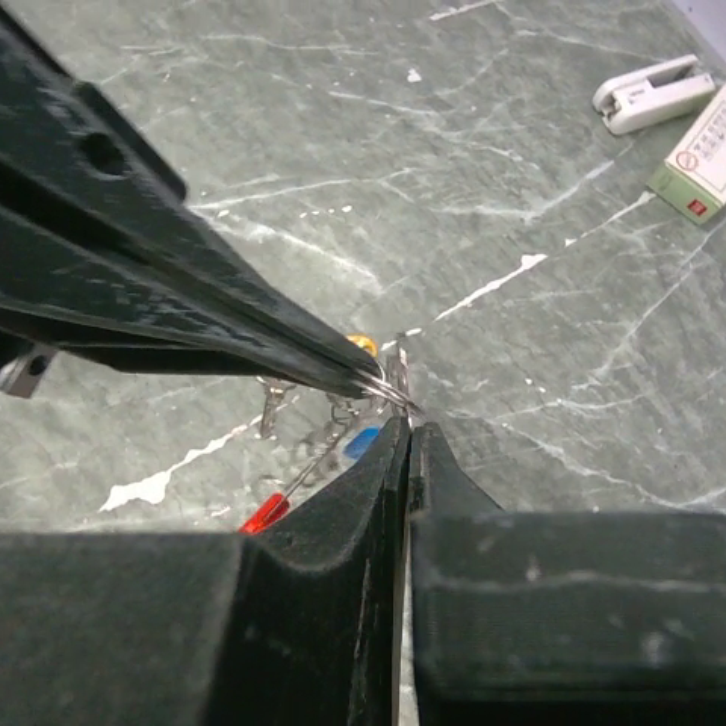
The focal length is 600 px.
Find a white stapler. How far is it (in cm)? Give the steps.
Position in the image: (646, 97)
Edge pixels: (600, 112), (710, 76)
Span in pixels = √((710 - 600)² + (112 - 76)²) = 116 px
Actual span ≈ 9.9 cm
Distance = focal length × actual span / span in pixels = 600 × 9.9 / 116 = 51.2 cm
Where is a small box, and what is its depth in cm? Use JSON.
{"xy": [704, 170], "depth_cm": 44.8}
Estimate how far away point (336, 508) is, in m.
0.088
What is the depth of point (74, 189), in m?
0.115
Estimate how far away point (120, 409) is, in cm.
34.5
